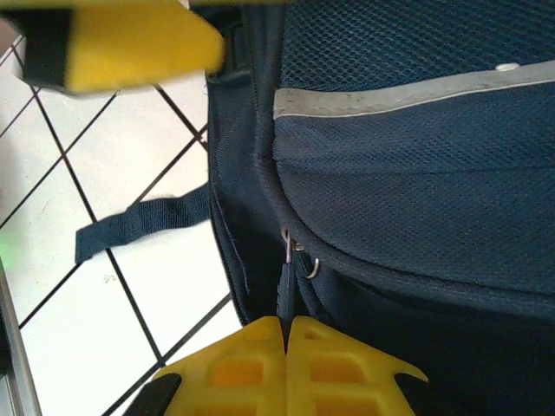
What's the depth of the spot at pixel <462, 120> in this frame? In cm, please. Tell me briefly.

Roughly 9.4 centimeters.

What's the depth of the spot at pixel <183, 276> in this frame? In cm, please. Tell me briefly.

Roughly 20.4 centimeters.

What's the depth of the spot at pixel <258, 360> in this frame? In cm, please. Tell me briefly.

Roughly 6.9 centimeters.

